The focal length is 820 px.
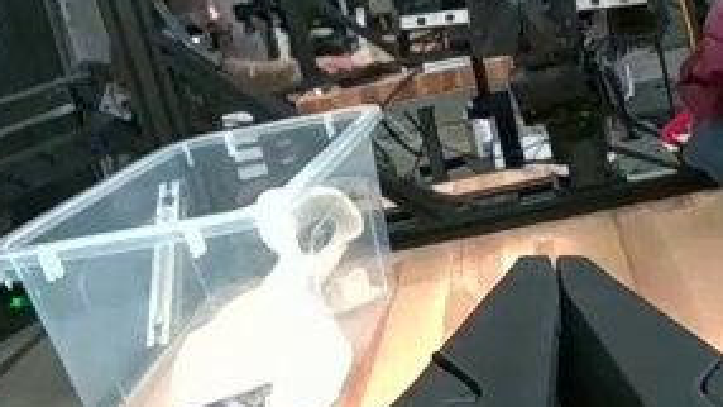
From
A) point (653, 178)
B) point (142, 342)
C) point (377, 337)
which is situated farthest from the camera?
point (653, 178)

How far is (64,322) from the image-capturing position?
0.500m

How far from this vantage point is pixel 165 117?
2.502 ft

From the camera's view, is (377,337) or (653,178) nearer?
(377,337)

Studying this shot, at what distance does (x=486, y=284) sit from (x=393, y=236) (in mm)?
150

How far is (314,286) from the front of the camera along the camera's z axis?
0.500 metres

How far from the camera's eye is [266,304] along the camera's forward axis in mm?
476

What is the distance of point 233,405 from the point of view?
1.674ft

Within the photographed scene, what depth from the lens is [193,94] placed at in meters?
0.769

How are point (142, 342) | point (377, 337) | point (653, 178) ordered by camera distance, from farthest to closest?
point (653, 178) > point (377, 337) > point (142, 342)

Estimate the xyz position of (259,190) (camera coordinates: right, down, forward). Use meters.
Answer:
(-0.083, -0.012, 0.718)

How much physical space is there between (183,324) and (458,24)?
0.272 metres

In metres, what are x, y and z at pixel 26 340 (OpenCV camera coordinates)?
(-1.309, 0.537, 3.540)

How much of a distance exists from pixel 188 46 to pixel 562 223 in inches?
14.36

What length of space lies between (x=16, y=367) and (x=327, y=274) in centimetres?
303.2

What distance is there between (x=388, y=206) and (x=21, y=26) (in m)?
3.366

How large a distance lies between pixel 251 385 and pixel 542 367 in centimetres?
44.5

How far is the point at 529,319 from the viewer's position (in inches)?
3.28

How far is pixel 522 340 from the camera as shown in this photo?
7.9 centimetres

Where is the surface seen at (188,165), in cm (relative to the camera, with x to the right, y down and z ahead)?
(-14.0, -3.3, 71.4)

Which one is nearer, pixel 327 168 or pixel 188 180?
pixel 327 168

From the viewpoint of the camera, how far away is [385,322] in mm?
628
